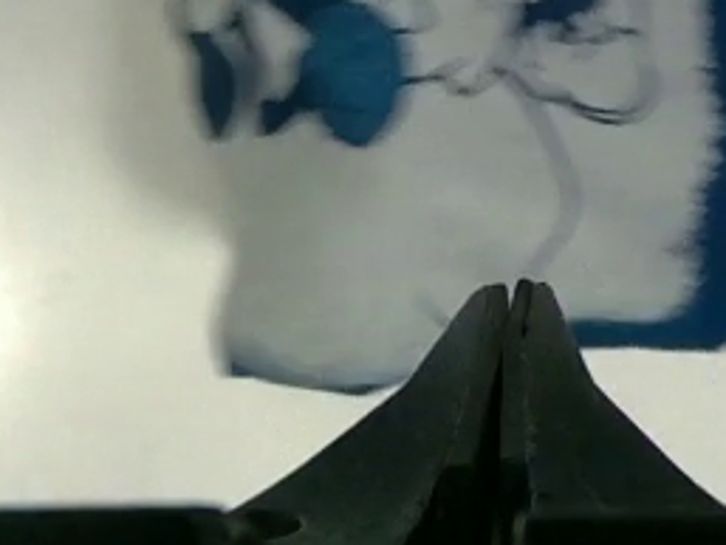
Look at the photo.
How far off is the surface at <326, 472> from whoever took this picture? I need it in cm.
Roughly 9.1 cm
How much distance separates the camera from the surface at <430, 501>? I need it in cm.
Roughly 8.2 cm
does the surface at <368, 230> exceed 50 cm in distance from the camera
No
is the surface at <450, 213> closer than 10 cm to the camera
No
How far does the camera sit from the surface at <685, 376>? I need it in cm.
Roughly 31.9 cm
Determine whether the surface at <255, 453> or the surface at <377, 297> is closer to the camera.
The surface at <377, 297>
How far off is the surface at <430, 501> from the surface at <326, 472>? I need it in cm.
Roughly 1.2 cm
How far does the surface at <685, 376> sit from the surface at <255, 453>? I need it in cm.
Roughly 12.2 cm
